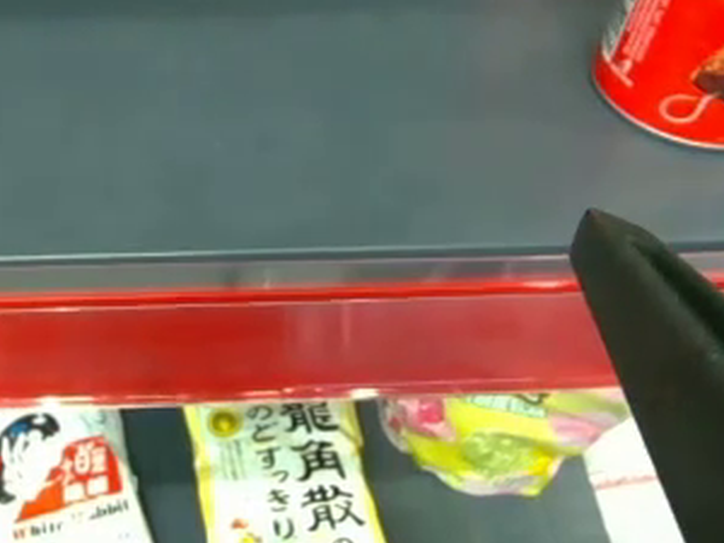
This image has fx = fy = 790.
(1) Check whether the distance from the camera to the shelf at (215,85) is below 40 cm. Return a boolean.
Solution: True
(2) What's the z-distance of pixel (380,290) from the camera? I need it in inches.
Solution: Approx. 8.8 in.
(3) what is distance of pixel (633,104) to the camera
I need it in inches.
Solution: Approx. 10.6 in.
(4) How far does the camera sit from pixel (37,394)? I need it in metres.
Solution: Approx. 0.212 m.
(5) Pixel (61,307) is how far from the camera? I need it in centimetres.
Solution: Approx. 20.0 cm.
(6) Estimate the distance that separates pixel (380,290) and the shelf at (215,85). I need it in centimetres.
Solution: Approx. 9.1 cm.
